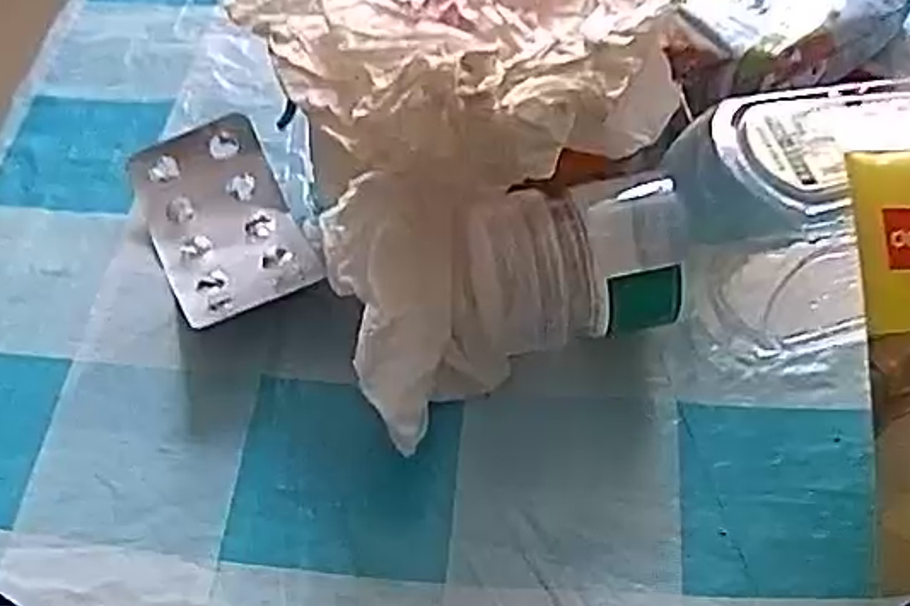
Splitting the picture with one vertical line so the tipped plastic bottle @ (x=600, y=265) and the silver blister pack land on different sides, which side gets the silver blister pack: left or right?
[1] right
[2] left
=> [2]
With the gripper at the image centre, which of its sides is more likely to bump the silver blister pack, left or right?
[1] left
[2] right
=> [1]
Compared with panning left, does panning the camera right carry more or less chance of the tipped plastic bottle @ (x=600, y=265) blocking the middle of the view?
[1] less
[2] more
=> [2]
